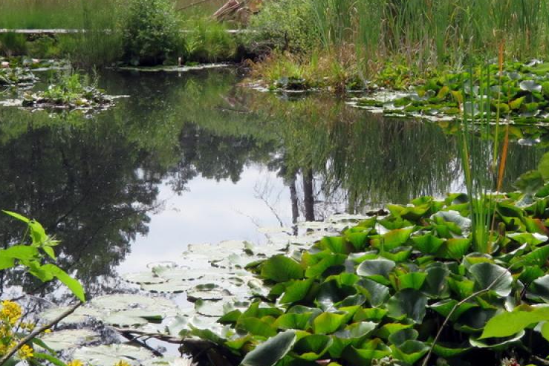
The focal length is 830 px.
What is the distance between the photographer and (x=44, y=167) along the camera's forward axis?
4796mm

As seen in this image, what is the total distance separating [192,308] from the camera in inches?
104

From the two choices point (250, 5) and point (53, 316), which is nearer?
point (53, 316)

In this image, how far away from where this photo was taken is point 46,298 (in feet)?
8.94

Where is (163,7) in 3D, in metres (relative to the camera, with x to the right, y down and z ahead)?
(-1.52, -2.40, 11.17)

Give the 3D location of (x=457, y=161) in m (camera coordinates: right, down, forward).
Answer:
(1.06, -0.13, 4.93)

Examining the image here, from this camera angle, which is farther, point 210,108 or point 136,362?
point 210,108

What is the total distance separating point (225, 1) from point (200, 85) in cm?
665

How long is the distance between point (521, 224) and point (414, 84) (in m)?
5.25

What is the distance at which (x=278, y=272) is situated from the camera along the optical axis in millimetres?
2561

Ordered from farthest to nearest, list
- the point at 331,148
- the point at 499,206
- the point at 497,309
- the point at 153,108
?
the point at 153,108 > the point at 331,148 > the point at 499,206 > the point at 497,309

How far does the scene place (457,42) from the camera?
8.20 metres

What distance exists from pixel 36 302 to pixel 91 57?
8918 millimetres

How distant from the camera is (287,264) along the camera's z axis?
2552 mm

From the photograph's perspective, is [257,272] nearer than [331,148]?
Yes

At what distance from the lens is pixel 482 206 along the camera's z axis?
8.70 feet

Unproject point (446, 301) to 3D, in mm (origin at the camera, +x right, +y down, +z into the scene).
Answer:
(437, 300, 2202)

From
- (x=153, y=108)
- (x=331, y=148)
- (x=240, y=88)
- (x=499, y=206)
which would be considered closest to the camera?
(x=499, y=206)

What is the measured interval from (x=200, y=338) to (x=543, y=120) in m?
4.79

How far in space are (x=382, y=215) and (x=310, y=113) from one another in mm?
3709

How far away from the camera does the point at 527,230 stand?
108 inches

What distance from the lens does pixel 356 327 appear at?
2067 mm

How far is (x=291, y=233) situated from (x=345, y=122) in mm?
3145
